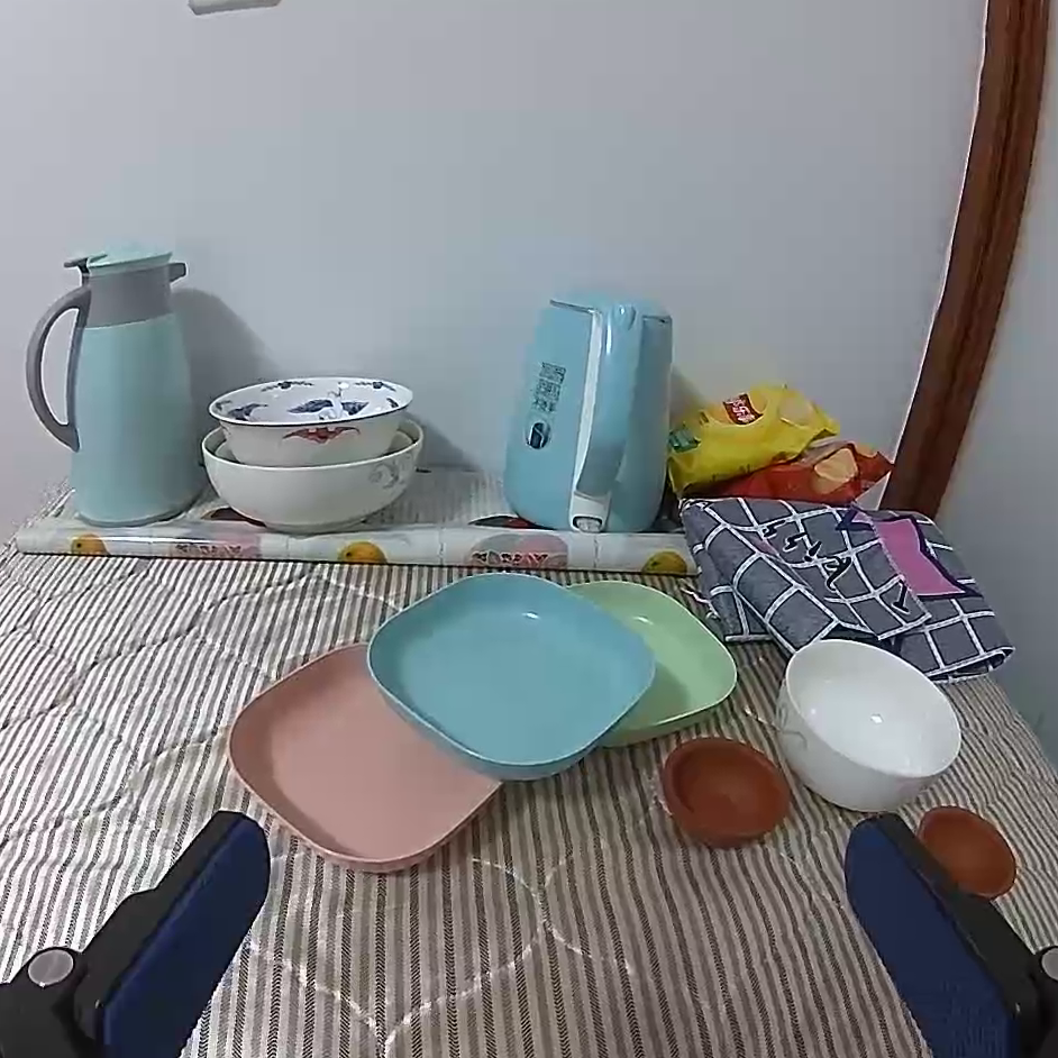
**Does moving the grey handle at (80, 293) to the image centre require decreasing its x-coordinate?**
no

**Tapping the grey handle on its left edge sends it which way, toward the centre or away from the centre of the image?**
toward the centre

